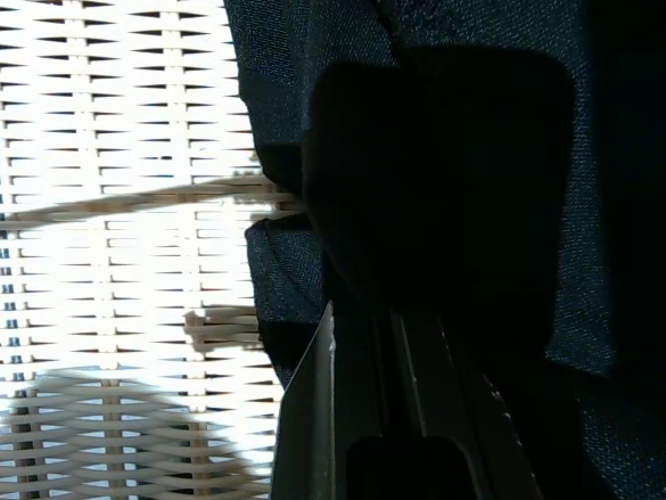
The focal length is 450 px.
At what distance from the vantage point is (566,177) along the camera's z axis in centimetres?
12.1

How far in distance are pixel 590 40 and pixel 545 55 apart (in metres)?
0.011

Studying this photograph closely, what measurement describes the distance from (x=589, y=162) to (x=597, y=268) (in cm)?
2.8

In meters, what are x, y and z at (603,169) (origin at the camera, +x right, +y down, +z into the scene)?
(0.071, -0.021, 0.118)

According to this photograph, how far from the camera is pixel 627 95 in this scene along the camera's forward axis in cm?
11.5

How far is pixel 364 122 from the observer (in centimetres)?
12.1

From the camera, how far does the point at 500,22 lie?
11.7 centimetres

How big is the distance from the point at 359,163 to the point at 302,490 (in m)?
0.081

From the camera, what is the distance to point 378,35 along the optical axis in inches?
4.84

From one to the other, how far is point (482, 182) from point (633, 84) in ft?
0.142

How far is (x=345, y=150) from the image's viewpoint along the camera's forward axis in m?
0.121

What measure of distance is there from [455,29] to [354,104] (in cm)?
3.2

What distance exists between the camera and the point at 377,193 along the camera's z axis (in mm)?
119

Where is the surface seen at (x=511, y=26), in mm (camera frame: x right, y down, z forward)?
(46, -58, 117)

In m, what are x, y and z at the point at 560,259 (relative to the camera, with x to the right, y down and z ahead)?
(0.062, 0.002, 0.123)

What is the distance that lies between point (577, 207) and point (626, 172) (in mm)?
14

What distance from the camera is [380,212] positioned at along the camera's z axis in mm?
119

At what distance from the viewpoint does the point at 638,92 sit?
11.5cm
